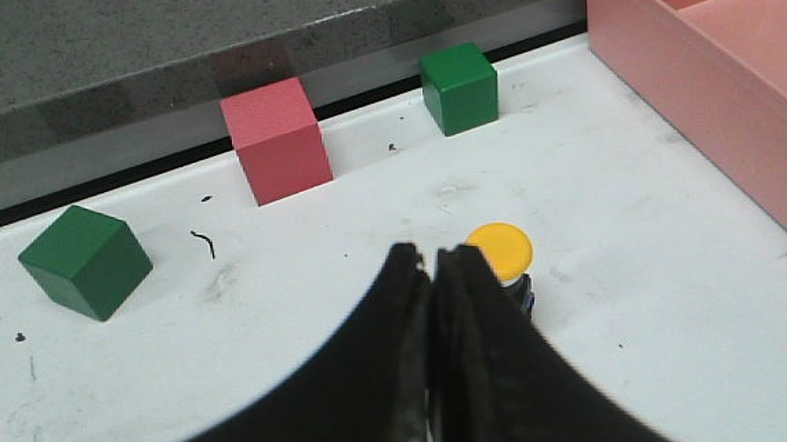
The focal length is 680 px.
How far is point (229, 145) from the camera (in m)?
0.561
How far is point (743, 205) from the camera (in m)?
0.466
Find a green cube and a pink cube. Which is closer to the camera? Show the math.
Green cube: pixel (87, 260), depth ~ 41.9 cm
Pink cube: pixel (271, 120), depth ~ 48.2 cm
Comparison: 41.9 < 48.2
Closer: green cube
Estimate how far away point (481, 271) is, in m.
0.109
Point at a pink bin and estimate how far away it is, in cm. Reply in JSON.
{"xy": [737, 3], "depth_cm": 63.7}
